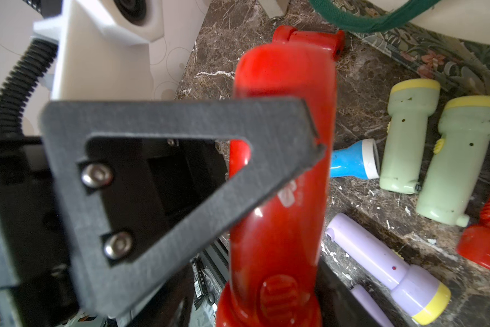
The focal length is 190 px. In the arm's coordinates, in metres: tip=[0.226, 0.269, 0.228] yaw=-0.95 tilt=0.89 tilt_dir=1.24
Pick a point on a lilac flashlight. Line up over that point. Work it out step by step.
Lilac flashlight: at (419, 293)
Going straight down, the gripper lands at: (253, 270)
Offset right in the image: about 0.075 m
Offset up in the image: about -0.046 m
Image right, in the arm's axes = (cos(yaw), sin(yaw)) = (cos(-0.95), sin(-0.95)) = (0.582, -0.813)
Image up, in the arm's axes = (-sin(yaw), cos(yaw)) = (0.813, 0.582)
Move = offset right * image right + offset up * image up = 0.075 * (0.582, -0.813) + (-0.046) * (0.813, 0.582) = (0.006, -0.088) m
New position = tip + move = (0.226, 0.269) + (0.006, -0.088) = (0.232, 0.181) m
Length of the move = sqrt(0.006^2 + (-0.088)^2) = 0.088 m
Lined up already (within 0.02 m)? 0.088 >= 0.02, so no
